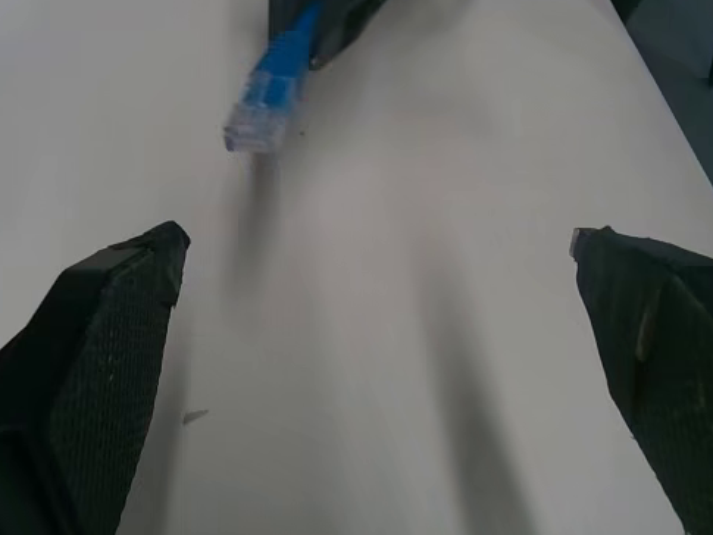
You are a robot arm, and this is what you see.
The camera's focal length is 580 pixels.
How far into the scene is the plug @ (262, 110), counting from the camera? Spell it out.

thirteen centimetres

